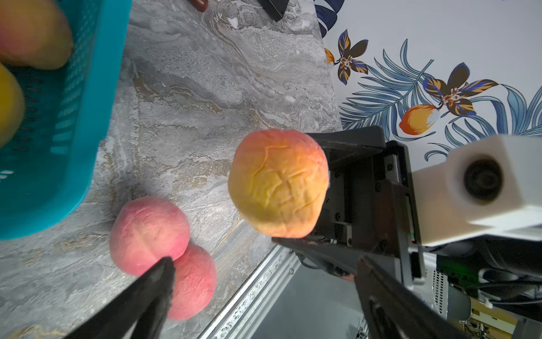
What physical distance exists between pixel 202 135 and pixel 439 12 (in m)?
0.550

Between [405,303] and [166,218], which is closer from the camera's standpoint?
[405,303]

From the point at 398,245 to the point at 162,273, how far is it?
0.490 ft

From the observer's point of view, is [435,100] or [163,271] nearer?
[163,271]

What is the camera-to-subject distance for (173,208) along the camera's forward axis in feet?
0.700

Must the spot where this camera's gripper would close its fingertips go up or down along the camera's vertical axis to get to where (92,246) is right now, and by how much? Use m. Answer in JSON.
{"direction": "down", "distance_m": 0.039}

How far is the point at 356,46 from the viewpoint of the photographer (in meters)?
0.538

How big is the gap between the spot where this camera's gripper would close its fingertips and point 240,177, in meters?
0.050

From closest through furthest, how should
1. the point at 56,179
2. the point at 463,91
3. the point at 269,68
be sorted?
the point at 56,179, the point at 269,68, the point at 463,91

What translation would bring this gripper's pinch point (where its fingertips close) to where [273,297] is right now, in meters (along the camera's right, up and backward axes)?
(0.013, -0.210, -0.289)

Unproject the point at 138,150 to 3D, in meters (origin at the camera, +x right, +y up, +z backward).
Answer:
(-0.160, 0.012, -0.237)

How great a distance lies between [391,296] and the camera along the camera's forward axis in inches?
2.93

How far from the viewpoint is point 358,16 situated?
1.657 ft

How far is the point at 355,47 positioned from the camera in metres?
0.538

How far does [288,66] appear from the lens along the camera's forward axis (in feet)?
1.397

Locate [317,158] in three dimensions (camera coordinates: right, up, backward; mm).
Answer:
(31, 1, -115)

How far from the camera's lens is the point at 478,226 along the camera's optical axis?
0.381ft

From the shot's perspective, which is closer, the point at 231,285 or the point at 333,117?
the point at 231,285

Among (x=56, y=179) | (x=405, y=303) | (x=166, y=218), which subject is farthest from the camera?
(x=166, y=218)

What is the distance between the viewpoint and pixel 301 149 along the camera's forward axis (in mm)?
114

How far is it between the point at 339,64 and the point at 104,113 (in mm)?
616

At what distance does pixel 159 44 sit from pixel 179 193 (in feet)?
0.622

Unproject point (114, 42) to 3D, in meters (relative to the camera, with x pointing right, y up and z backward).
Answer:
(-0.113, 0.082, -0.140)

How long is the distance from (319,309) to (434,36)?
2.196 ft

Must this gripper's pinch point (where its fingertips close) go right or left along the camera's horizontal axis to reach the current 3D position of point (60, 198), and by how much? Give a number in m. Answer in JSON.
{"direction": "left", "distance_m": 0.132}

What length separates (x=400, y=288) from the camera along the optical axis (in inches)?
2.92

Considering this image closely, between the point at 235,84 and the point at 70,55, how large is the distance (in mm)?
205
